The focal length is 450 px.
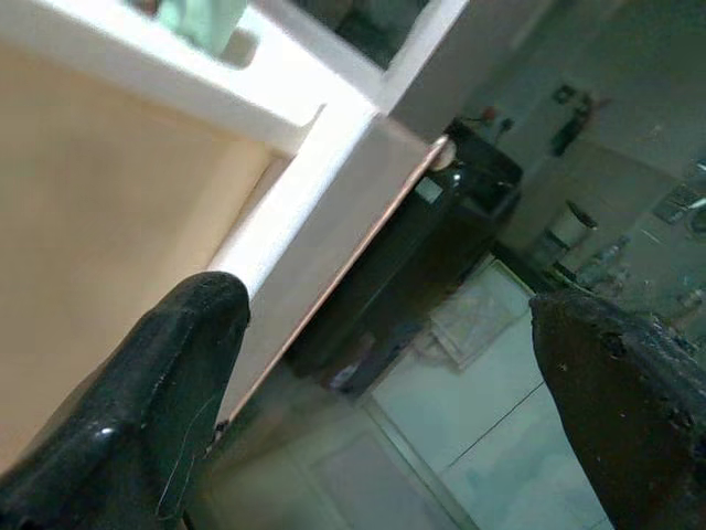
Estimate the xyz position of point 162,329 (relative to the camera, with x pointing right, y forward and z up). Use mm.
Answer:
(-30, 70, -11)

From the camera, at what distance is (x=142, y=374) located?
62 mm

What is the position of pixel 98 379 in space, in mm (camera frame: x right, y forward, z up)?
(-36, 62, -17)

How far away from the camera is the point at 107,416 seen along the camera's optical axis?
0.187 feet

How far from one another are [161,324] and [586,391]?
0.08 metres

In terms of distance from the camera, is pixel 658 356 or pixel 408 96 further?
pixel 408 96

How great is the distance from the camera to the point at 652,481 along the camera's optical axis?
6.7 centimetres

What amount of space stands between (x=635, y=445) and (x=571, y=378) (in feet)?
0.06

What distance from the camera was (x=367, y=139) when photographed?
0.52m

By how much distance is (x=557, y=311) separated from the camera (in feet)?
0.29

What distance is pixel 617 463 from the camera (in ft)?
0.24

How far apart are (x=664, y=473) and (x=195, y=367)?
0.07 m

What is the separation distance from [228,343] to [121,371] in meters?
0.03

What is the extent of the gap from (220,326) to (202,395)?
13 millimetres

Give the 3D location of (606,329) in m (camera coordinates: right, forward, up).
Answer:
(0.043, 0.074, -0.012)

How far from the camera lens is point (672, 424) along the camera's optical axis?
6.2 cm

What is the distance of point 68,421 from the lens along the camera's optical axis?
0.06 m

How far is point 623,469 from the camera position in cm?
7.3
